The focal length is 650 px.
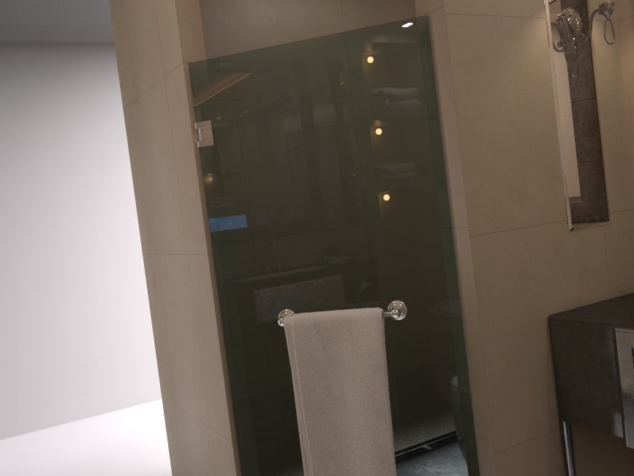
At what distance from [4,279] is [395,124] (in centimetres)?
320

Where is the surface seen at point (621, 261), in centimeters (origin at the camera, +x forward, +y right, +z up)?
(223, 103, -8)

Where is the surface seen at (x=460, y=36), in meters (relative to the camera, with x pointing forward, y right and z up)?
(1.88, 0.41, 0.58)

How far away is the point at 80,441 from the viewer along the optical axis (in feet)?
13.3

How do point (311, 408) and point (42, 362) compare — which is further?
point (42, 362)

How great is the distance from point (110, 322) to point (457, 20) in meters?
3.59

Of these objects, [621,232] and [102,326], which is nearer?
[621,232]

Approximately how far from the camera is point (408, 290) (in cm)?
514

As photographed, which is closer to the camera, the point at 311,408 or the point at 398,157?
the point at 311,408

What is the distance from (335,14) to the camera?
317cm

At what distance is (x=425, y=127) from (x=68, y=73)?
9.08ft

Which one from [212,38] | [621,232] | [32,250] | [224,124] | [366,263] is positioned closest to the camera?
[621,232]

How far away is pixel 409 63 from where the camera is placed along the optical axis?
5395 millimetres

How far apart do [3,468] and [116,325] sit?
1.24 m

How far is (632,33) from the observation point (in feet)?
7.23

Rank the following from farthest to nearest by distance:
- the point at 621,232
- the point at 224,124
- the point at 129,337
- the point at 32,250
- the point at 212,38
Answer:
the point at 224,124 → the point at 129,337 → the point at 32,250 → the point at 212,38 → the point at 621,232

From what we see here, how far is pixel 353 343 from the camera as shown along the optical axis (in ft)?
6.36

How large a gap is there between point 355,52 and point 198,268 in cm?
372

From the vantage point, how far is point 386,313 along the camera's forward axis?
1.93 m

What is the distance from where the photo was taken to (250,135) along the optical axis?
5561mm

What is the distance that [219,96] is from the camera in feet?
18.4

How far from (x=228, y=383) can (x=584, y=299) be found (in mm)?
1199

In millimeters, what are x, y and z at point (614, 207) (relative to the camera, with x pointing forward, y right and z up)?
(2216, 1001, 102)
